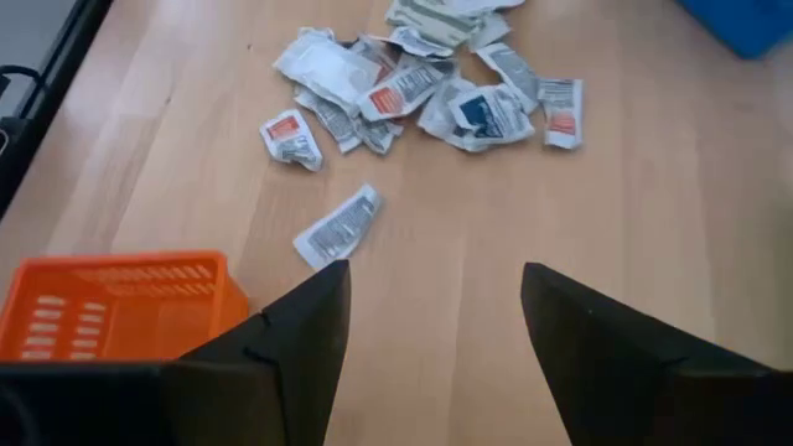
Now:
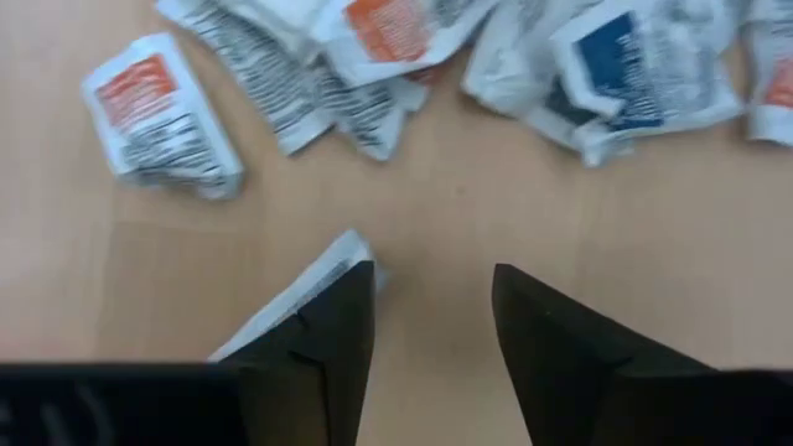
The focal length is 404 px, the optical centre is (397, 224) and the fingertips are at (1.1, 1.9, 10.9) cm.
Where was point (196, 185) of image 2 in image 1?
[304, 161]
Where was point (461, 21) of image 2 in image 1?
[416, 100]
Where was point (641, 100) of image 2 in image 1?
[493, 128]
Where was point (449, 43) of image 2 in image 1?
[411, 107]
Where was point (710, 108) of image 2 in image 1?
[523, 130]
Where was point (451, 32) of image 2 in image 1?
[412, 104]
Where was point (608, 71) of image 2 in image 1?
[476, 116]
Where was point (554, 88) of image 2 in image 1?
[455, 124]
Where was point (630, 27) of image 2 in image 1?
[484, 100]
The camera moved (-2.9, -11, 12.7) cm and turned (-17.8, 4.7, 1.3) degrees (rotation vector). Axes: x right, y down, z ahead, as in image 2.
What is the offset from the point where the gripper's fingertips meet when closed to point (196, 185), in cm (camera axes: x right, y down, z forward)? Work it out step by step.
Same point in image 1: (304, 161)
Lens distortion: small
Corrected for the turn = (304, 161) rotated by (17.8, -4.7, -1.3) degrees = (253, 21)
Parallax in y = 21 - 185 = -164 px
Pixels from centre = 21 - 224 = -203 px
Depth = (focal length * move down - pixels from centre * move ahead) / parallax = (404 * (-11) - (-203) * 12.7) / (-164) = (-4444 - (-2578.1)) / (-164) = -1865.9 / (-164) = 11.4 cm
Right of the camera = (x - centre x) * depth / focal length = (196 - 397) * 11.4 / 404 = -5.7 cm
Down from the camera = (y - centre y) * depth / focal length = (185 - 224) * 11.4 / 404 = -1.1 cm
Offset = (right, down, depth) - fingertips = (-5.7, -1.1, 11.4) - (1.1, 1.9, 10.9) = (-6.8, -3.0, 0.5) cm
Would the fingertips close on that exact spot? no
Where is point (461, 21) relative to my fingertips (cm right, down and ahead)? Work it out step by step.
Same point in image 1: (416, 100)
Lens distortion: small
Corrected for the turn = (416, 100) rotated by (17.8, -4.7, -1.3) degrees = (378, -58)
Parallax in x = 378 - 461 = -83 px
Pixels from centre = 378 - 397 = -19 px
Depth = (focal length * move right - pixels from centre * move ahead) / parallax = (404 * (-2.9) - (-19) * 12.7) / (-83) = (-1171.6 - (-241.3)) / (-83) = -930.3 / (-83) = 11.2 cm
Right of the camera = (x - centre x) * depth / focal length = (461 - 397) * 11.2 / 404 = 1.8 cm
Down from the camera = (y - centre y) * depth / focal length = (21 - 224) * 11.2 / 404 = -5.6 cm
Offset = (right, down, depth) - fingertips = (1.8, -5.6, 11.2) - (1.1, 1.9, 10.9) = (0.7, -7.5, 0.3) cm
Would the fingertips close on that exact spot? no
